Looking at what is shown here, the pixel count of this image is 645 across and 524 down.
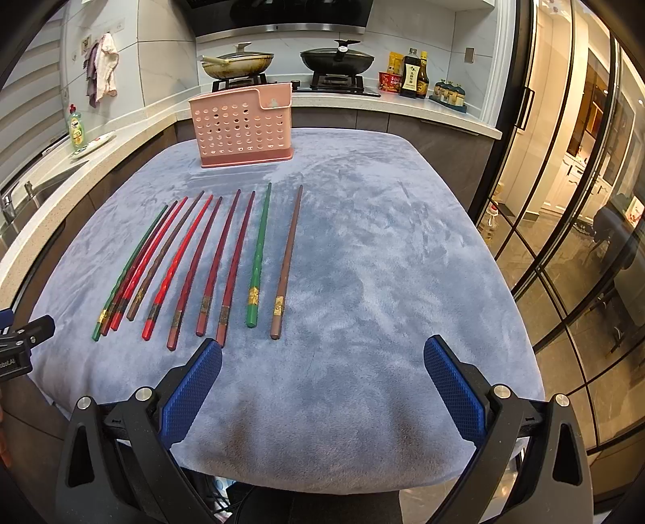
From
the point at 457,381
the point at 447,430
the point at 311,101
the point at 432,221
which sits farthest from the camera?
the point at 311,101

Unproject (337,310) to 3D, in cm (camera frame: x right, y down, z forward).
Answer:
(1.2, 3.4, 21.5)

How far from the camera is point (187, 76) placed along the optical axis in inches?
33.55

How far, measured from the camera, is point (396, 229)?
293 mm

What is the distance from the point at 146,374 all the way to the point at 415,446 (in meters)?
0.223

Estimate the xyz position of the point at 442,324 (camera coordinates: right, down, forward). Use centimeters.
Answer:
(10.8, 4.9, 20.6)

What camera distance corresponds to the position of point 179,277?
23.6 cm

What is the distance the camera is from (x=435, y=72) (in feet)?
3.290

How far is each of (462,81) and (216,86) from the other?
1229 mm

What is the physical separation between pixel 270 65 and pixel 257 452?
1.517 meters

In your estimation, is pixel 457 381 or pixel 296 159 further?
pixel 296 159

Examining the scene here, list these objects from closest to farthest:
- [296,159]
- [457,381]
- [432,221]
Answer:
[457,381], [432,221], [296,159]

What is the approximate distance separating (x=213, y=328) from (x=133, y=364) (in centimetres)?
9.1

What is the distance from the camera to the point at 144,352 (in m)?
0.176

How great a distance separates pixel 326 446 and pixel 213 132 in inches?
18.94

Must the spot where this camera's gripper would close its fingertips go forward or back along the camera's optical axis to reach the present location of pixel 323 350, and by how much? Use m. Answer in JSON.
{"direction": "forward", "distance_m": 0.060}

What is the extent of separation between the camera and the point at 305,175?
1.250 ft

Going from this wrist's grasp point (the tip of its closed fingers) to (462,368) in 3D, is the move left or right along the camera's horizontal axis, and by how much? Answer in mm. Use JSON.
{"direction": "right", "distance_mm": 53}

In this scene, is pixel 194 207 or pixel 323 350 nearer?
pixel 323 350

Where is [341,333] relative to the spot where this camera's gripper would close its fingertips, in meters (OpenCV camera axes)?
(0.013, 0.015, 0.071)

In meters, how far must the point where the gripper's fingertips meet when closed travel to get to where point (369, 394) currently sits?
0.073

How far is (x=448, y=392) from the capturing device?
0.275ft

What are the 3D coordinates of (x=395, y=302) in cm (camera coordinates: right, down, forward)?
(6.5, 2.9, 22.1)

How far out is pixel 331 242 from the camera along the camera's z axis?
0.896ft

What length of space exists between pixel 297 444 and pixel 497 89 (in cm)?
129.4

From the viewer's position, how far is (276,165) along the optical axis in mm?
412

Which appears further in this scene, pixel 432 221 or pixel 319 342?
pixel 432 221
